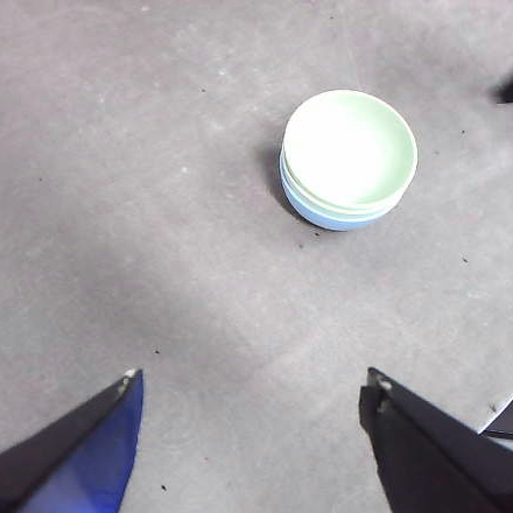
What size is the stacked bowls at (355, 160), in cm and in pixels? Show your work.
Actual size ≈ 15.2 cm
Opposite edges: (279, 160), (416, 160)
Size in the image = 416 − 279 = 137 px
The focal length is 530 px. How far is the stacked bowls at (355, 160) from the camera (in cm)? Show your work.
Distance = focal length × actual size ÷ size in the image = 530 × 15.2 ÷ 137 = 58.8 cm
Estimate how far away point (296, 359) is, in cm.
52.9
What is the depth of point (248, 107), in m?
0.673
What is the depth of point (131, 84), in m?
0.672
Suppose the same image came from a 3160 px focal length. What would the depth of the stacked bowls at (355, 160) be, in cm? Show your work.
Distance = focal length × actual size ÷ size in the image = 3160 × 15.2 ÷ 137 = 350.6 cm
